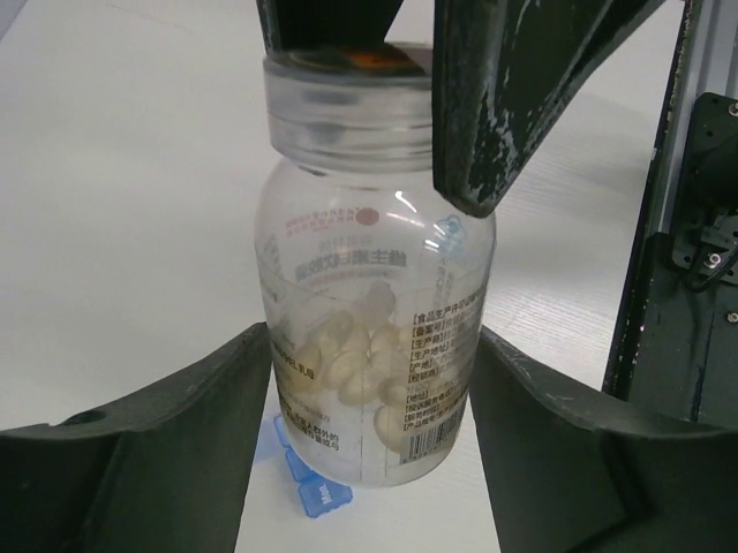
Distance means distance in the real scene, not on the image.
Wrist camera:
Prompt: How long would a straight line from pixel [160, 490] to pixel [579, 58] be? Tell me briefly.
Response: The distance separating pixel [160, 490] and pixel [579, 58] is roughly 9.6 cm.

Prompt: How much distance separates the camera from pixel [579, 58]? Tell me briefly.
Response: The image puts pixel [579, 58] at a depth of 6.7 cm.

Prompt: Next: pixel [228, 88] or pixel [78, 326], which is closer to the camera? Use a full sentence.
Response: In the comparison between pixel [228, 88] and pixel [78, 326], the closer to the camera is pixel [78, 326].

Prompt: camera to pixel [120, 254] distance pls
Use a full sentence.
Response: The estimated depth of pixel [120, 254] from the camera is 42.8 cm.

Prompt: Which is the more faraway one, pixel [160, 490] or pixel [76, 199]? Use a full sentence.
Response: Comparing pixel [160, 490] with pixel [76, 199], the object at greater depth is pixel [76, 199].

Prompt: Pixel [211, 259] is how far from the camera? Tell me briefly.
Response: The z-distance from the camera to pixel [211, 259] is 42.7 cm.

Prompt: What is the true 3D distance from pixel [120, 254] to pixel [211, 259]? Use a full sentence.
Response: A string stretched from pixel [120, 254] to pixel [211, 259] would measure 8.8 cm.

